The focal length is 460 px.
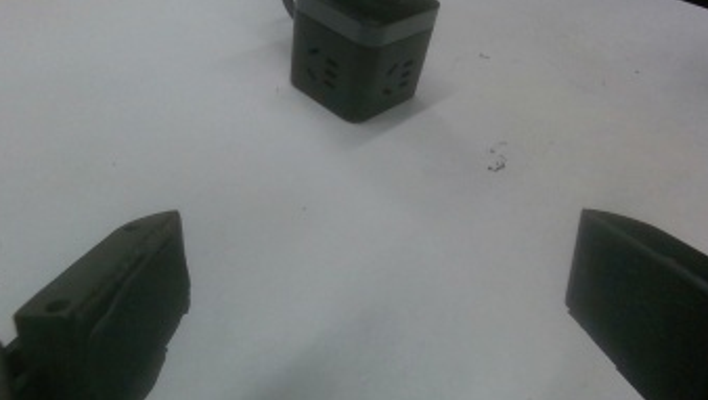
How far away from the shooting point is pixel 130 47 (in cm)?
27.1

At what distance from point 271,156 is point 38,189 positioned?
0.328ft

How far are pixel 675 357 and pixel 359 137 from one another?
188mm

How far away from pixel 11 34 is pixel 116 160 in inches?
5.45

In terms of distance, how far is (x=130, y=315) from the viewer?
0.221 ft

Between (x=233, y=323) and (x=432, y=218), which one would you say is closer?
(x=233, y=323)

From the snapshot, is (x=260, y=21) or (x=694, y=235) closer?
(x=694, y=235)

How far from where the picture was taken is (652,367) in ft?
0.243

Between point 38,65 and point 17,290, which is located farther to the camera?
point 38,65

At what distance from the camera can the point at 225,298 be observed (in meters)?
0.162

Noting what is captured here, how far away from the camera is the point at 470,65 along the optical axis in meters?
0.323

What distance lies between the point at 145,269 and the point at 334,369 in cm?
9.4

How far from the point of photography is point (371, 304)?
17.1 centimetres

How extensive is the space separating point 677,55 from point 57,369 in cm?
48.2

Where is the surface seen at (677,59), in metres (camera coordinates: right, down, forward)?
(0.270, -0.117, 0.390)

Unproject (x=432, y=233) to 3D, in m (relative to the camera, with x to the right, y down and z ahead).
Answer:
(0.034, 0.015, 0.202)

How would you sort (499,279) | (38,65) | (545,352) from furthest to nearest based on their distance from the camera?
1. (38,65)
2. (499,279)
3. (545,352)

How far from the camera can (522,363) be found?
0.539 feet

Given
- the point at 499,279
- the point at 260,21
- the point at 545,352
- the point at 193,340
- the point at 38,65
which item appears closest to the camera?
the point at 193,340

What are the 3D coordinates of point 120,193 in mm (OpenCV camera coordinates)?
(-99, -3, 188)

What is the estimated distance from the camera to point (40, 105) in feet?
0.719

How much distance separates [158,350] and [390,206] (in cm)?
14.5

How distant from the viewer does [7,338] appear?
0.138 meters
